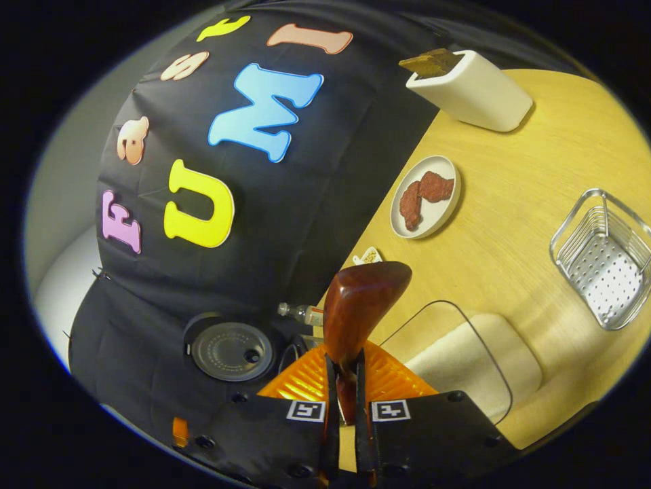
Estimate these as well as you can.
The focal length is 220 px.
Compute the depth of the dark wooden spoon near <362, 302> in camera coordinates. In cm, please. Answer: Approximately 8.3 cm.
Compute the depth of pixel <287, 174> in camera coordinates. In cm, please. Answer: Approximately 68.9 cm.
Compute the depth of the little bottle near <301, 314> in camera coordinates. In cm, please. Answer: Approximately 57.2 cm.
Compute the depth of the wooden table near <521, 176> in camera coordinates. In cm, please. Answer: Approximately 20.0 cm.
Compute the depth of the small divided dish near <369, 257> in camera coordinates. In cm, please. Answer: Approximately 58.2 cm.
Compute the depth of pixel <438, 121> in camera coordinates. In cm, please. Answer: Approximately 46.7 cm.
